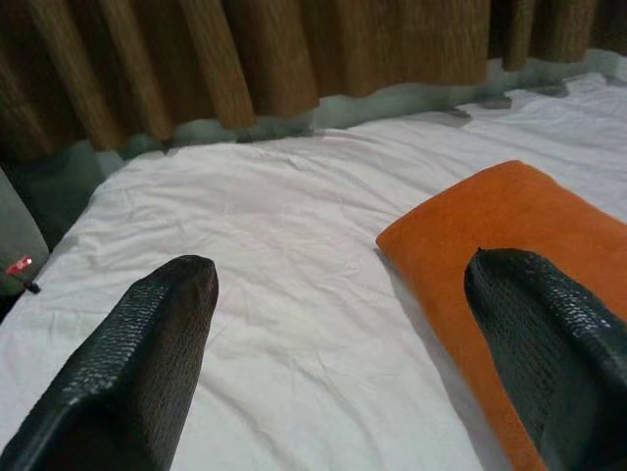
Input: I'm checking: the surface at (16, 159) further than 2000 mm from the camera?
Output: no
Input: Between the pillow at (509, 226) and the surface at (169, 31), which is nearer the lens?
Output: the pillow at (509, 226)
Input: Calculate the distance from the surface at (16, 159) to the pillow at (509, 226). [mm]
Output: 1085 mm
